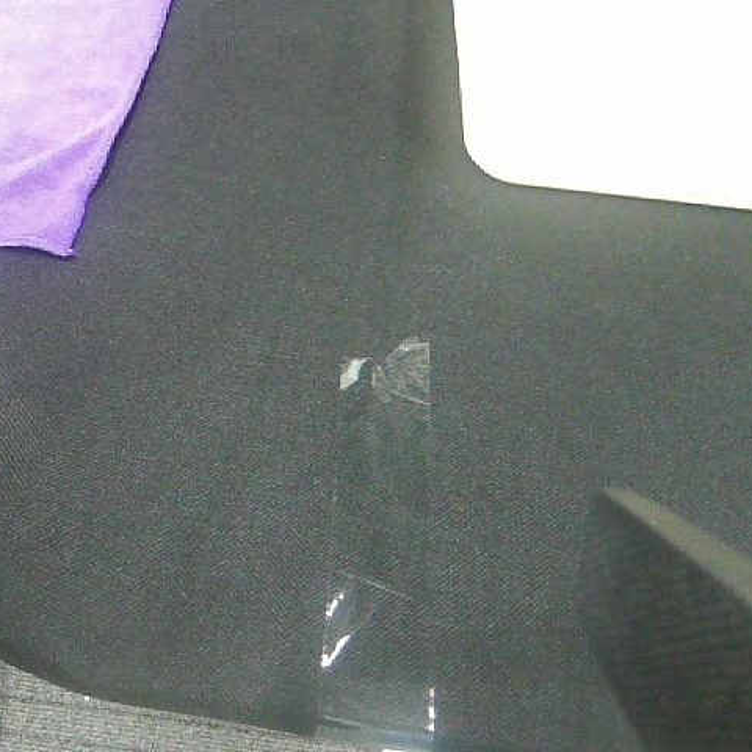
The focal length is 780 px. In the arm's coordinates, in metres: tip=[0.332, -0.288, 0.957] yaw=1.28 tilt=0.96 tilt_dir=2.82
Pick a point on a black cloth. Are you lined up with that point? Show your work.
Black cloth: at (207, 392)
Where the gripper would land if lowered straight down: (239, 748)
Gap right in the picture ≈ -0.020 m
Gap up in the picture ≈ 0.148 m
Picture right, in the arm's axes = (cos(yaw), sin(yaw)) = (cos(1.28), sin(1.28)) = (0.287, 0.958)
Picture up, in the arm's axes = (-sin(yaw), cos(yaw)) = (-0.958, 0.287)
Move = gap right × picture right + gap up × picture up = -0.020 × (0.287, 0.958) + 0.148 × (-0.958, 0.287) = (-0.148, 0.023) m
Target = tip + move = (0.332, -0.288) + (-0.148, 0.023) = (0.184, -0.265) m
Length of the move = √((-0.148)² + 0.023²) = 0.150 m
Lined up (within 0.02 m)? 0.150 ≥ 0.02, so no
